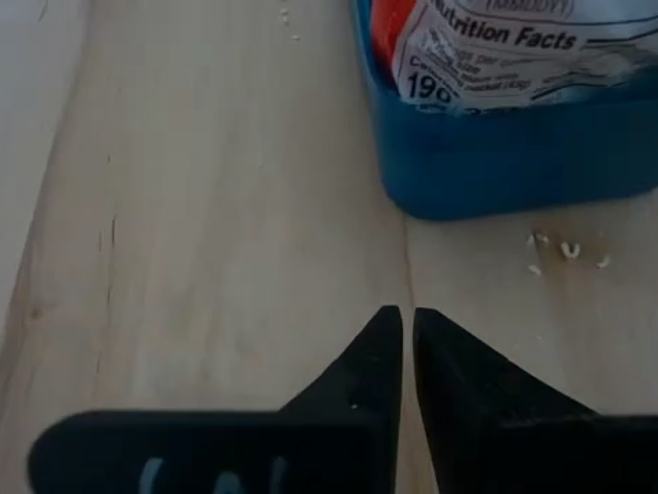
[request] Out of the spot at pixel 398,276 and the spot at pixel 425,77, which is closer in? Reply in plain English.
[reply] The spot at pixel 425,77 is closer to the camera.
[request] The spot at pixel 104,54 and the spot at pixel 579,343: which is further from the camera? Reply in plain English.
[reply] The spot at pixel 104,54, it's more distant.
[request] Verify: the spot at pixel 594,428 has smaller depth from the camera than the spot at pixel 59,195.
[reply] Yes
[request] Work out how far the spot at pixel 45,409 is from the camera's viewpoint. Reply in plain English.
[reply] Looks like 14.9 cm.
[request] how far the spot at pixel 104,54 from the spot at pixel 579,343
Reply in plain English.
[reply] approx 23.0 cm
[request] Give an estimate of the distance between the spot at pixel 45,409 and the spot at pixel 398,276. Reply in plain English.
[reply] It comes to 12.3 cm.
